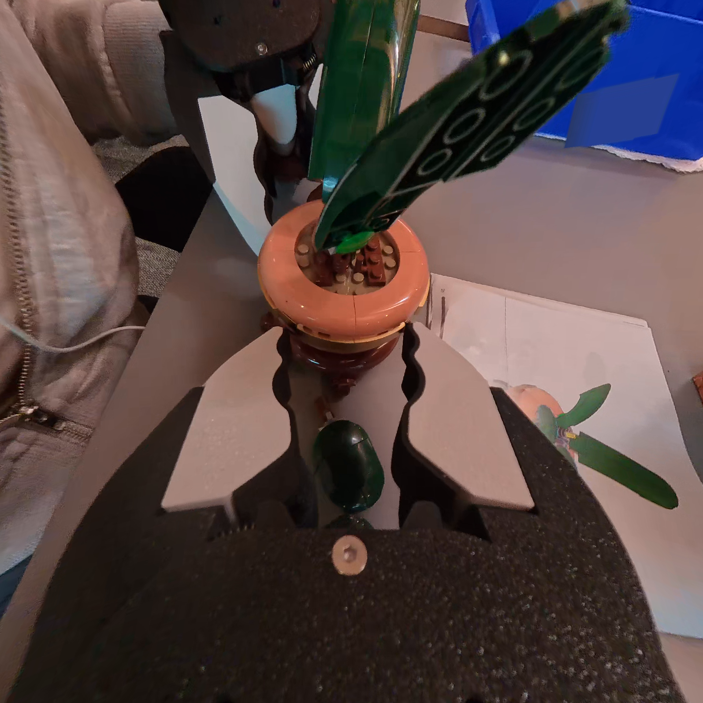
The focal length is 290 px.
measured depth of point 595,429	19.0 centimetres
measured depth of point 698,159	34.6 centimetres
measured depth of point 492,237	25.6 centimetres
measured depth of point 54,330	15.9 centimetres
measured depth of point 252,272	21.1 centimetres
measured depth of point 287,25	14.6 centimetres
point 676,296 distance from viewpoint	25.3 centimetres
